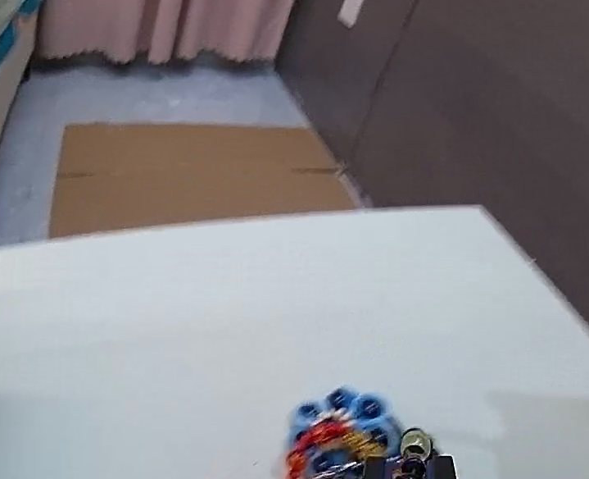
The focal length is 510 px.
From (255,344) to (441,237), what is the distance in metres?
0.144

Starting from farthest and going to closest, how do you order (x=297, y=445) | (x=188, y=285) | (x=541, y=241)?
(x=541, y=241) → (x=188, y=285) → (x=297, y=445)

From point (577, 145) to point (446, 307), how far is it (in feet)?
1.696

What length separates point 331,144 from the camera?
1.301 meters

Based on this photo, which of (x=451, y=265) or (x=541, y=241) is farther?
(x=541, y=241)

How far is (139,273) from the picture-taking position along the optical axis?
0.219 m

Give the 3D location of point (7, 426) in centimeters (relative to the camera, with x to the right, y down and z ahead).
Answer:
(-10.4, 5.7, 14.8)

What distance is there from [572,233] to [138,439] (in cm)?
64.7

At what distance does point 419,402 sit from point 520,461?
0.167 ft

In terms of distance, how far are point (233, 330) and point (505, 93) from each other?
27.97 inches

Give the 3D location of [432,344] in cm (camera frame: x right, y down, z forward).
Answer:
(6.3, 4.8, 22.3)

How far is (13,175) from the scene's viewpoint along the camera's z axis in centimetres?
97.4

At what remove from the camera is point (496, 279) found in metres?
0.274

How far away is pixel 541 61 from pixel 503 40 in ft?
0.317

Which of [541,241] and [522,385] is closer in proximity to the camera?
[522,385]

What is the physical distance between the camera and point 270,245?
25.3 centimetres

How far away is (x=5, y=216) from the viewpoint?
87.0cm

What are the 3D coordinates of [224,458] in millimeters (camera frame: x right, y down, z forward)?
(-26, 72, 159)

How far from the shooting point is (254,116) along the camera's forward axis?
1394 millimetres

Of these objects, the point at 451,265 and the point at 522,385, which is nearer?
the point at 522,385

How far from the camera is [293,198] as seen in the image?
110.8 cm

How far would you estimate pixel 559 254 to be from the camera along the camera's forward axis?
647 millimetres

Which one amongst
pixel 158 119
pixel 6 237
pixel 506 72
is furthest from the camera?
pixel 158 119
